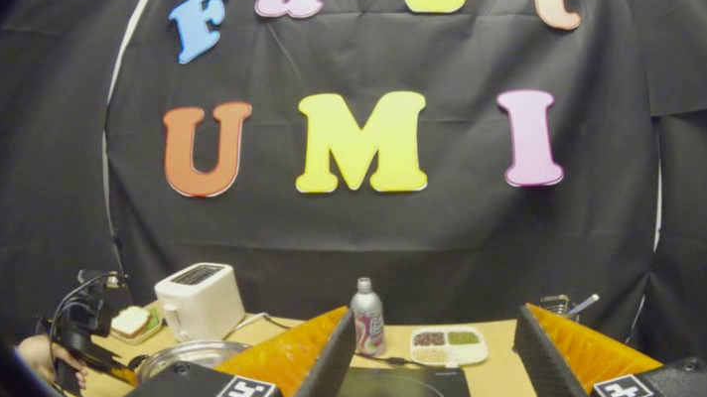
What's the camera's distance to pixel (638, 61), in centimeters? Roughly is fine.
61

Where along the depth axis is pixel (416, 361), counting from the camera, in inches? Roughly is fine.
22

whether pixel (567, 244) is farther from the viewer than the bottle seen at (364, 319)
Yep

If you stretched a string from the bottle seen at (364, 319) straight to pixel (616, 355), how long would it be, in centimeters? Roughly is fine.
57

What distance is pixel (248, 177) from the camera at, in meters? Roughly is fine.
0.89

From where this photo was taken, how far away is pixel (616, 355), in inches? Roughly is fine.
3

